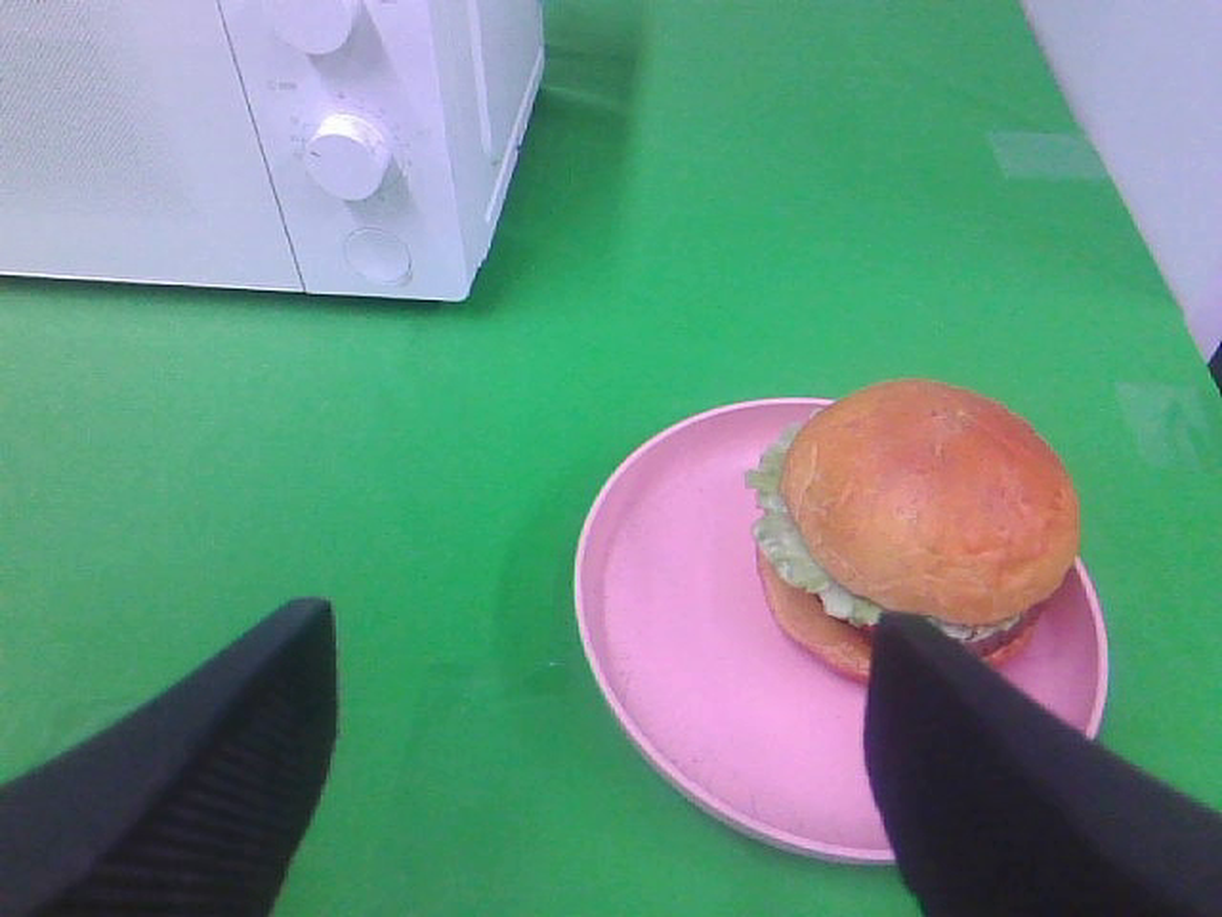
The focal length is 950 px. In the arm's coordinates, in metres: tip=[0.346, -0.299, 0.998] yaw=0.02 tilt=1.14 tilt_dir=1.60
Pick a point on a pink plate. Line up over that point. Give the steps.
Pink plate: pixel (669, 633)
Where the gripper would land: below the picture
Gap right in the picture ≈ 0.028 m
Gap up in the picture ≈ 0.153 m
Picture right, in the arm's axes = (cos(yaw), sin(yaw)) = (cos(0.02), sin(0.02)) = (1.000, 0.020)
Picture up, in the arm's axes = (-sin(yaw), cos(yaw)) = (-0.020, 1.000)
Move = gap right × picture right + gap up × picture up = 0.028 × (1.000, 0.020) + 0.153 × (-0.020, 1.000) = (0.025, 0.154) m
Target = tip + move = (0.346, -0.299) + (0.025, 0.154) = (0.371, -0.145) m
Length of the move = √(0.025² + 0.154²) = 0.156 m
Already lined up (within 0.02 m)? 0.156 ≥ 0.02, so no
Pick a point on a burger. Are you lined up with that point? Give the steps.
Burger: pixel (917, 518)
Where the gripper would land: below the picture
Gap right in the picture ≈ 0.106 m
Gap up in the picture ≈ 0.141 m
Picture right, in the arm's axes = (cos(yaw), sin(yaw)) = (cos(0.02), sin(0.02)) = (1.000, 0.020)
Picture up, in the arm's axes = (-sin(yaw), cos(yaw)) = (-0.020, 1.000)
Move = gap right × picture right + gap up × picture up = 0.106 × (1.000, 0.020) + 0.141 × (-0.020, 1.000) = (0.103, 0.143) m
Target = tip + move = (0.346, -0.299) + (0.103, 0.143) = (0.449, -0.156) m
Length of the move = √(0.103² + 0.143²) = 0.176 m
Lined up (within 0.02 m)? 0.176 ≥ 0.02, so no
